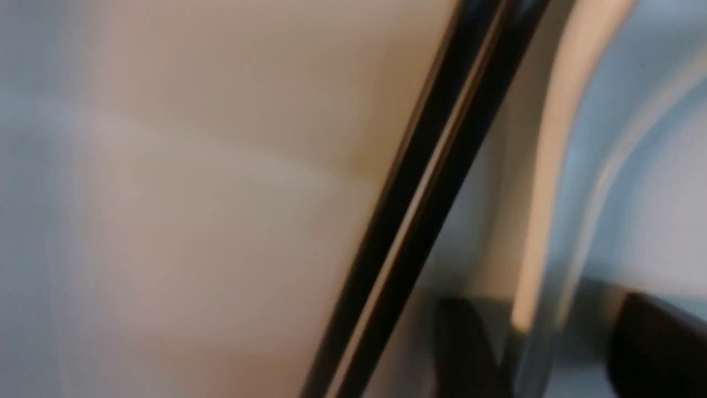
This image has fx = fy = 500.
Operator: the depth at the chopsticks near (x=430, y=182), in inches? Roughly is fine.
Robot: 4 in.
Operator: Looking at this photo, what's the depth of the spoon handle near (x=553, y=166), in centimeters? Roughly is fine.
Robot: 10 cm.
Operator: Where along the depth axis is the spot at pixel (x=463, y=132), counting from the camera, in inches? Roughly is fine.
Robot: 4 in.
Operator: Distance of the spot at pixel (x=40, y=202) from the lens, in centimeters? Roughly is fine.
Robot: 11 cm.
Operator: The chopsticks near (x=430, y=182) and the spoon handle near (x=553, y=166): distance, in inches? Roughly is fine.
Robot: 1 in.
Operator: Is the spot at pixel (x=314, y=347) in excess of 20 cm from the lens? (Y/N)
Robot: N.
